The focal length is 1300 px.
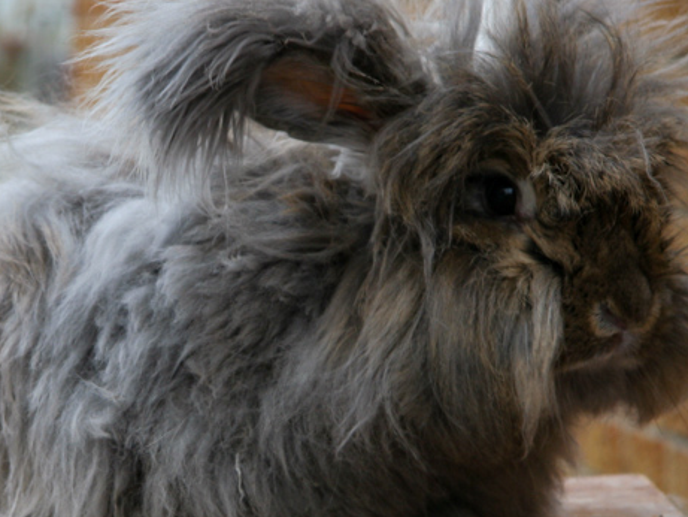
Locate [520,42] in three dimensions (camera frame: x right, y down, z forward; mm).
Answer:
(210, -259, 1613)

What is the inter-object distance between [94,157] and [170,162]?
32 centimetres

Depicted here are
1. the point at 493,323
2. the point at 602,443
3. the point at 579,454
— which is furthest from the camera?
the point at 602,443

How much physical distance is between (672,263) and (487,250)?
29 centimetres

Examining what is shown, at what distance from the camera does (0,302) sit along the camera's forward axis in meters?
1.67

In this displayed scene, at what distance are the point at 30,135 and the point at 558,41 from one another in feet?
2.49

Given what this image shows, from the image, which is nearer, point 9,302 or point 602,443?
point 9,302

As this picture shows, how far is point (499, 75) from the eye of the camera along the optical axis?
1.60 meters

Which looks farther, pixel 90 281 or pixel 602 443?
pixel 602 443

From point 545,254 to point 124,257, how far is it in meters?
0.52

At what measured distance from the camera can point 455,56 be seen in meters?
1.61

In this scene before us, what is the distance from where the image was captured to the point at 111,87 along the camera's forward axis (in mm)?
1607

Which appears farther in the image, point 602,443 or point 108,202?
point 602,443

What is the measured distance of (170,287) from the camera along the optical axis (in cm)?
159

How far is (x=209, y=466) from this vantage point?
61.9 inches

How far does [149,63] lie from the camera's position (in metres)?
1.51

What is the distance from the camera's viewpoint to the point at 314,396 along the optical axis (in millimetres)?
1572

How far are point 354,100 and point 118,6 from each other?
0.34 m

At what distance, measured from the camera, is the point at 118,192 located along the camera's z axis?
1.75m

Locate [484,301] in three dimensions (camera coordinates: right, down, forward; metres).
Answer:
(0.17, 0.05, 1.58)

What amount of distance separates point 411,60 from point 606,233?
32 cm

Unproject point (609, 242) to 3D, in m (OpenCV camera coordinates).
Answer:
(0.32, -0.02, 1.62)

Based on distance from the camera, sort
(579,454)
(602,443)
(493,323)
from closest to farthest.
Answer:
(493,323) → (579,454) → (602,443)
